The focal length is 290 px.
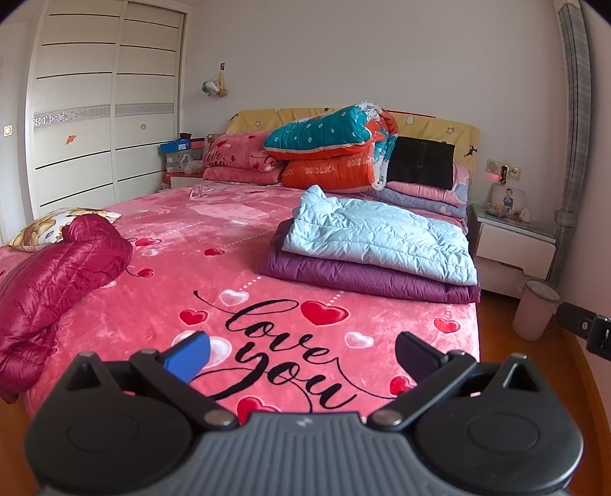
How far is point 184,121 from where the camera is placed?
248.9 cm

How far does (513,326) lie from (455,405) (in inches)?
64.16

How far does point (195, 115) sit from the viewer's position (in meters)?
2.404

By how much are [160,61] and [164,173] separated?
1235mm

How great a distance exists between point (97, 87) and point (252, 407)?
2.721 m

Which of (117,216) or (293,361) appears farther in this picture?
(117,216)

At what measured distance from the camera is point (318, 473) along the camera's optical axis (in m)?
0.044

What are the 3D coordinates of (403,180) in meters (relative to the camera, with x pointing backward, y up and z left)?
(-1.360, 0.460, -0.513)

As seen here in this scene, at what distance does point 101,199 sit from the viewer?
6.554ft

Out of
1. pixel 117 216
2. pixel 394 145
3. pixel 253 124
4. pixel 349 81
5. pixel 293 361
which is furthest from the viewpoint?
pixel 253 124

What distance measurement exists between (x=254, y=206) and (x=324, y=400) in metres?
0.982

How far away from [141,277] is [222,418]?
63.2 centimetres

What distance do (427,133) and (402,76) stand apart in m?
0.467

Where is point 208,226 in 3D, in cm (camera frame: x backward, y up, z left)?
(-92.1, 14.5, 32.4)

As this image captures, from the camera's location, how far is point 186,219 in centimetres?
99.1

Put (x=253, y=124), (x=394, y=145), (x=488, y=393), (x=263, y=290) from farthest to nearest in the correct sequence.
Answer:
(x=253, y=124) > (x=394, y=145) > (x=263, y=290) > (x=488, y=393)

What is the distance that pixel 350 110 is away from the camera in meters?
1.208

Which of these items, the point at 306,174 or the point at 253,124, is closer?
the point at 306,174

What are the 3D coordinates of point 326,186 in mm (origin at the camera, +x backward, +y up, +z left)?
(-1477, 447, -119)

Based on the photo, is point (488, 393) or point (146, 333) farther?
point (146, 333)

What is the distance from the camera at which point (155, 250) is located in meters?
0.719

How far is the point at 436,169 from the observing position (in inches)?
52.07

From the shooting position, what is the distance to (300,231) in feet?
1.956
